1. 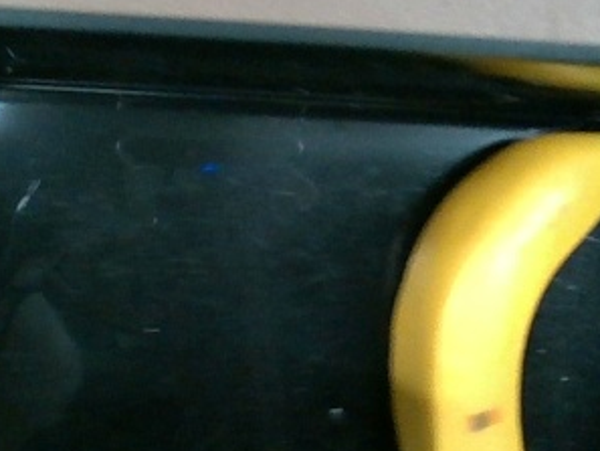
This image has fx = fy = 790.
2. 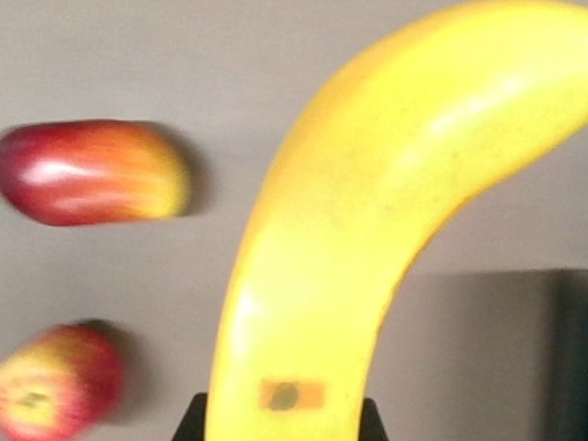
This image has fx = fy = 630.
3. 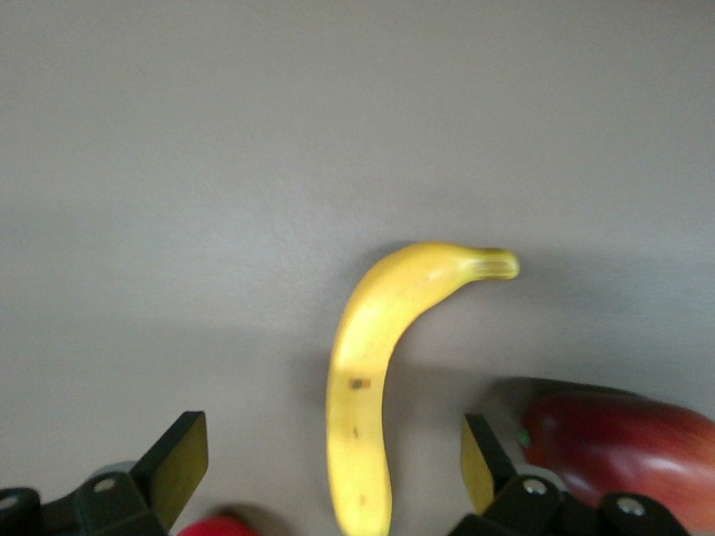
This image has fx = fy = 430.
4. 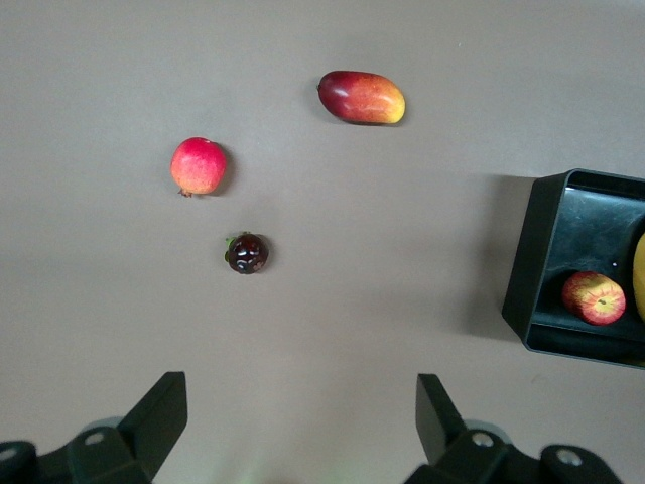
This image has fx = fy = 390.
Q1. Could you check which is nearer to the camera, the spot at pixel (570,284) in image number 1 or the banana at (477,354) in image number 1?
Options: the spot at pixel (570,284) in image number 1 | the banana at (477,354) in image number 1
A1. the banana at (477,354) in image number 1

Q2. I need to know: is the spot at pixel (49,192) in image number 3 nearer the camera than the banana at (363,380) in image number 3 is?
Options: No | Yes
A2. No

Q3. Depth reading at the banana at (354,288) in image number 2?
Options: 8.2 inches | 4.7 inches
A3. 4.7 inches

